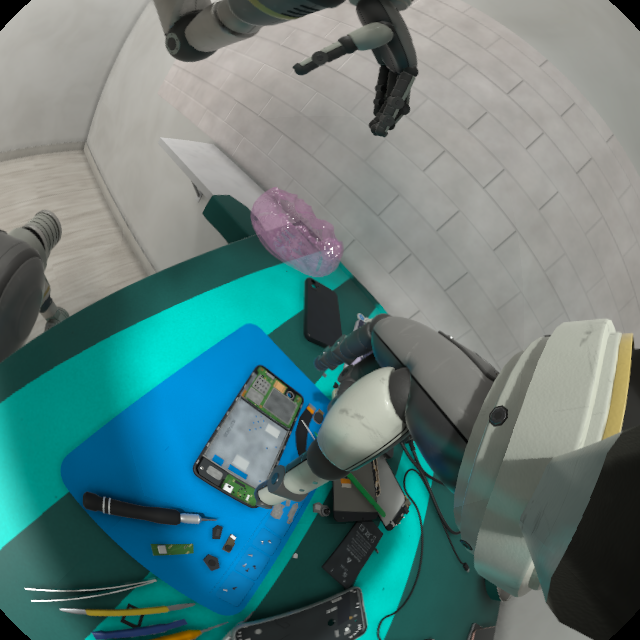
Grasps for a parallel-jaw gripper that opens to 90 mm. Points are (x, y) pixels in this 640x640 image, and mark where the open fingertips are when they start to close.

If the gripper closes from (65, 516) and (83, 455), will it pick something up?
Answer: No

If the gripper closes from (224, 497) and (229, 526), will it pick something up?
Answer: No

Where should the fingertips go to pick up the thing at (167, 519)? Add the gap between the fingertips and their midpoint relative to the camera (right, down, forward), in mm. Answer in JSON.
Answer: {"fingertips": [[148, 492], [148, 533]], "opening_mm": 35, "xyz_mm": [-135, 152, 132]}

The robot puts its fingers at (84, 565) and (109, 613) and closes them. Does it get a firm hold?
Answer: Yes

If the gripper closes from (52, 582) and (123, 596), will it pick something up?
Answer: No

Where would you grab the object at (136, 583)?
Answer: [[81, 573], [98, 607]]

